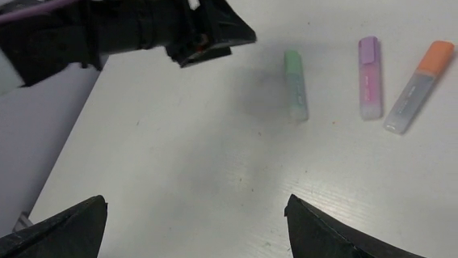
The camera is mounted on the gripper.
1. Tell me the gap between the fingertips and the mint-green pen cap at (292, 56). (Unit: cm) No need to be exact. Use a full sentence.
The gap between the jaw tips and the mint-green pen cap at (292, 56) is about 41 cm.
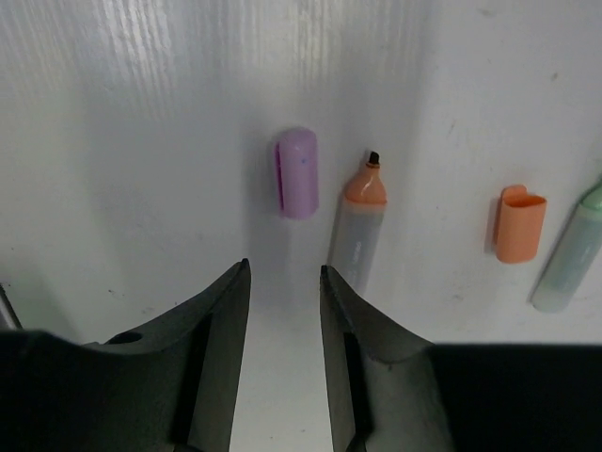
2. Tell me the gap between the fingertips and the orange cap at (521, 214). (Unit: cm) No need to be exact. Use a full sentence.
The gap between the jaw tips and the orange cap at (521, 214) is about 14 cm.
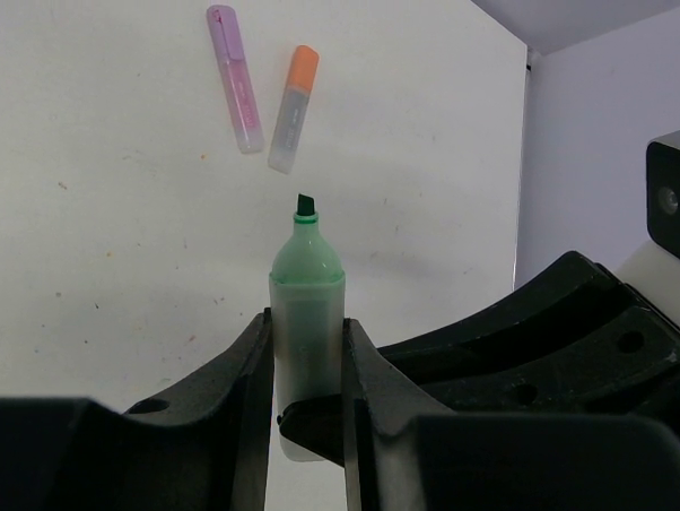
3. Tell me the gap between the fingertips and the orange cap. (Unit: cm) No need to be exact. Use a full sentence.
The gap between the jaw tips and the orange cap is about 34 cm.
